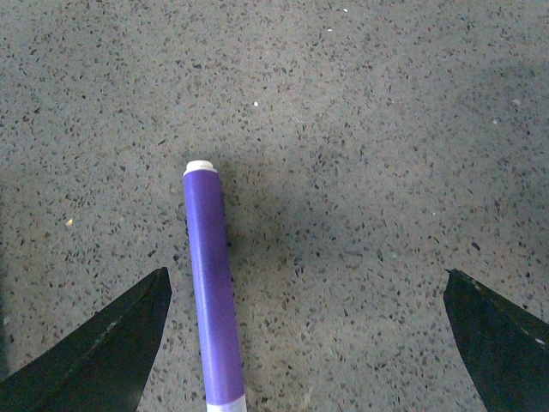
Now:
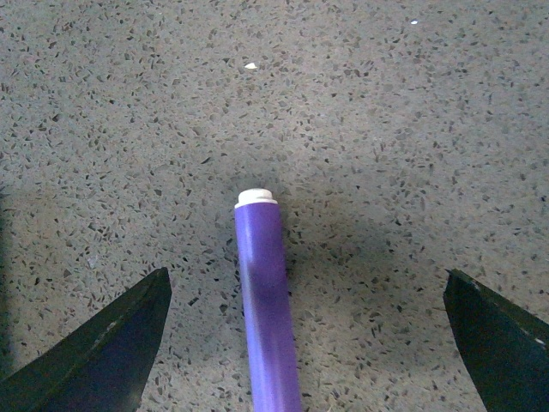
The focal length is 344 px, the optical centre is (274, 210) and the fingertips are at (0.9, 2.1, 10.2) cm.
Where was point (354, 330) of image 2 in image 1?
[281, 271]
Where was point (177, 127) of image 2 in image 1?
[138, 116]
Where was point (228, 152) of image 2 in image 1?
[180, 135]
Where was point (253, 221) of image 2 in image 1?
[197, 184]
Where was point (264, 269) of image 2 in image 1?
[207, 225]
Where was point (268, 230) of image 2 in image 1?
[209, 192]
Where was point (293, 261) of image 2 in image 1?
[232, 219]
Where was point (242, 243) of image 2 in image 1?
[188, 203]
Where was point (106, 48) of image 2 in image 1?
[79, 54]
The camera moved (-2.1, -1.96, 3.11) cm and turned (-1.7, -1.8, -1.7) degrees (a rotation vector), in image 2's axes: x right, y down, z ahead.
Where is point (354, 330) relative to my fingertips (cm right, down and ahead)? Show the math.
Match in image 1: (281, 271)
Lens distortion: small
Without the rotation = (281, 271) rotated by (1.7, 1.8, 1.7) degrees = (290, 261)
Shift in y = 261 - 330 = -69 px
Pixels from centre = 261 - 210 = 51 px
Depth = (focal length * move down - pixels from centre * move ahead) / shift = (344 * (-1.96) - 51 * 3.11) / (-69) = (-674.24 - 158.61) / (-69) = -832.85 / (-69) = 12.1 cm
Right of the camera = (x - centre x) * depth / focal length = (354 - 274) * 12.1 / 344 = 2.8 cm
Down from the camera = (y - centre y) * depth / focal length = (330 - 210) * 12.1 / 344 = 4.2 cm
Offset = (right, down, depth) - fingertips = (2.8, 4.2, 12.1) - (0.9, 2.1, 10.2) = (1.9, 2.1, 1.9) cm
Would closing now pinch that exact spot? no
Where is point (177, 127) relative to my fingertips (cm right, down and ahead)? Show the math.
Match in image 1: (138, 116)
Lens distortion: small
Without the rotation = (138, 116) rotated by (1.7, 1.8, 1.7) degrees = (152, 102)
Shift in x = 152 - 177 = -25 px
Pixels from centre = 152 - 274 = -122 px
Depth = (focal length * move right - pixels from centre * move ahead) / shift = (344 * (-2.1) - (-122) * 3.11) / (-25) = (-722.4 - (-379.42)) / (-25) = -342.98 / (-25) = 13.7 cm
Right of the camera = (x - centre x) * depth / focal length = (177 - 274) * 13.7 / 344 = -3.9 cm
Down from the camera = (y - centre y) * depth / focal length = (127 - 210) * 13.7 / 344 = -3.3 cm
Offset = (right, down, depth) - fingertips = (-3.9, -3.3, 13.7) - (0.9, 2.1, 10.2) = (-4.8, -5.4, 3.5) cm
Would closing now pinch that exact spot? no
